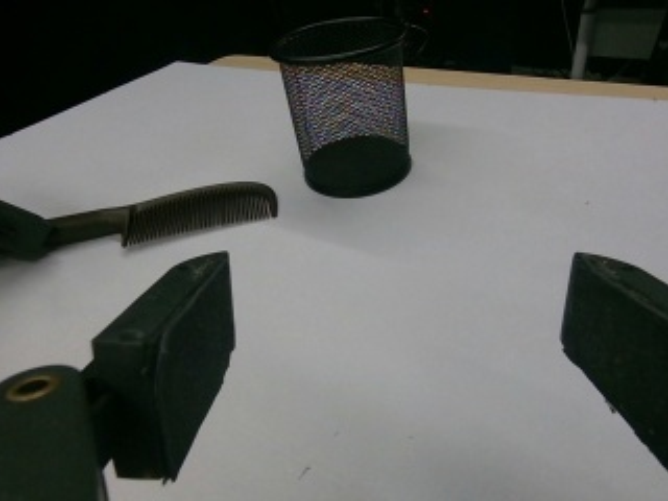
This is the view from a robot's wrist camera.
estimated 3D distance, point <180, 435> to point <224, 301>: 2.7cm.
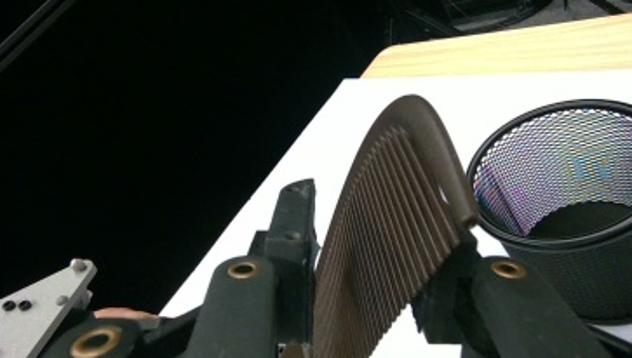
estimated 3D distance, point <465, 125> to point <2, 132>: 105.6cm.
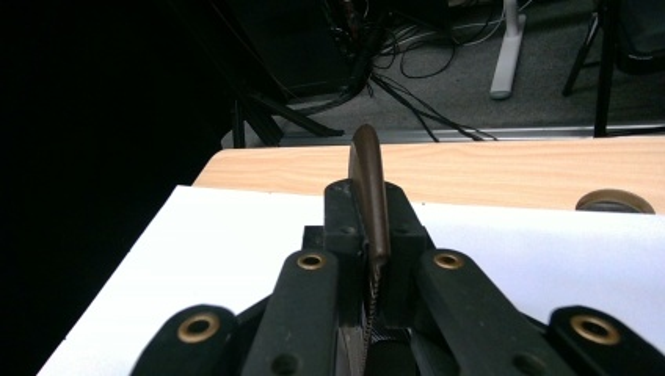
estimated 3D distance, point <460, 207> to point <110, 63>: 126.0cm.
